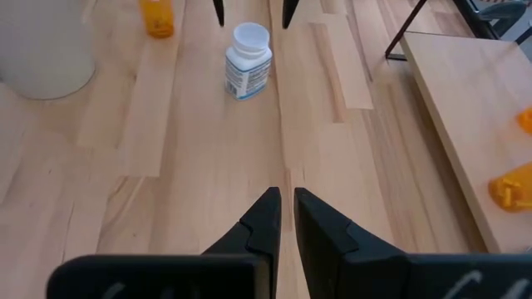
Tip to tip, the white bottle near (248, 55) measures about 9.0 cm.
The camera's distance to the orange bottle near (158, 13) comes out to 35.1 cm.
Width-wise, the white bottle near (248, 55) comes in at 5.2 cm.
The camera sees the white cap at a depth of 28.9 cm.
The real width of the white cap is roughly 3.9 cm.
